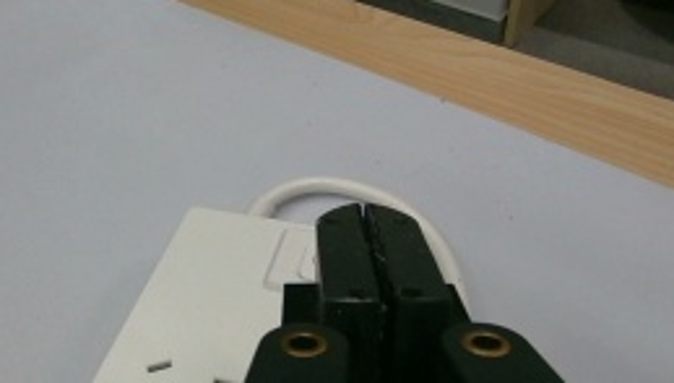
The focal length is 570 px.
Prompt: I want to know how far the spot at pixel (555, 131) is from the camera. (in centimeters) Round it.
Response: The spot at pixel (555, 131) sits about 32 centimeters away.

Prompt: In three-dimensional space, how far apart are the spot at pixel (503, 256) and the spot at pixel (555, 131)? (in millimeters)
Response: Approximately 117 millimeters.

